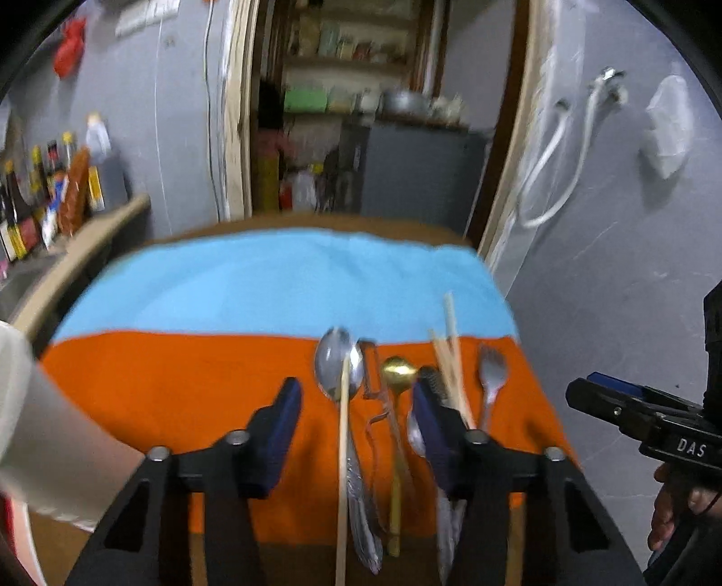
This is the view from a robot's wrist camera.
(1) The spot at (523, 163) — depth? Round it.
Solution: 0.56 metres
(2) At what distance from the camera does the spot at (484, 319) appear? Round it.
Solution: 0.27 metres
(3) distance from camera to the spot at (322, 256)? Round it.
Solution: 0.29 metres
